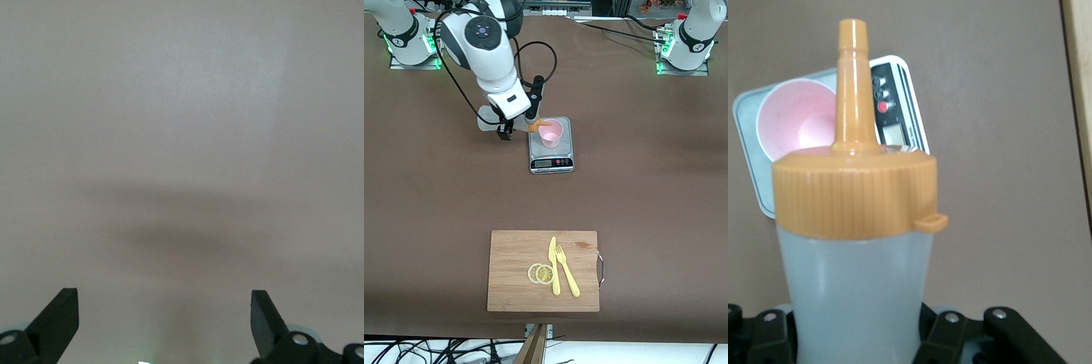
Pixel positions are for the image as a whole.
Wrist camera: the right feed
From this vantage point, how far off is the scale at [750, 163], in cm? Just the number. 31.2
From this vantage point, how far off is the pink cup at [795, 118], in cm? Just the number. 28.2
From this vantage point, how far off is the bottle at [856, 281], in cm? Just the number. 8.1
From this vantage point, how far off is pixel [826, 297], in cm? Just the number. 8.3
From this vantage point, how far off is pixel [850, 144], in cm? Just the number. 8.6
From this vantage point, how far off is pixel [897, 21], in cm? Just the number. 35.2
